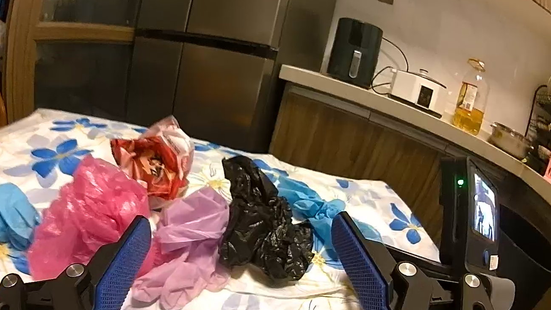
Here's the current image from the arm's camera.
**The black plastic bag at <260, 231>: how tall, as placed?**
6.2 cm

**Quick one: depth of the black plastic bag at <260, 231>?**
19.2 cm

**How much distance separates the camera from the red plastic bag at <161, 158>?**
25.0 cm

